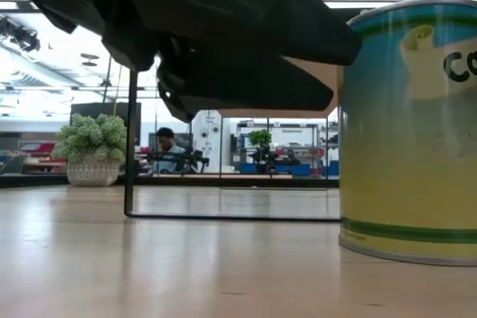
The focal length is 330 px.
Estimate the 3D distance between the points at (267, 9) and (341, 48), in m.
0.030
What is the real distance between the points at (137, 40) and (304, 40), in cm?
8.9
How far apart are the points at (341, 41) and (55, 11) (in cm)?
13.7
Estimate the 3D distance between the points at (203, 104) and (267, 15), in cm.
7.9
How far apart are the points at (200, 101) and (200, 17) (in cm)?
7.4
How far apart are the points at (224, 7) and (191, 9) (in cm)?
1.1
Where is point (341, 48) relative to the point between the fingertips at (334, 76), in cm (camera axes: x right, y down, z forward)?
-0.4, -0.6, -2.5
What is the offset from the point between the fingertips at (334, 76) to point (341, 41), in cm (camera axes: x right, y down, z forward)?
-0.3, -0.9, -2.5
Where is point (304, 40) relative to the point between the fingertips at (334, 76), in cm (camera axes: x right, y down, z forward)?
-1.8, -0.8, -2.9
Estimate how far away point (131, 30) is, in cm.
16.2
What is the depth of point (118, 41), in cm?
15.3
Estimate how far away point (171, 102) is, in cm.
20.0
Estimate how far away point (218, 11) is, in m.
0.109
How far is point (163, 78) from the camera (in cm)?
18.6
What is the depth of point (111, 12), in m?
0.137
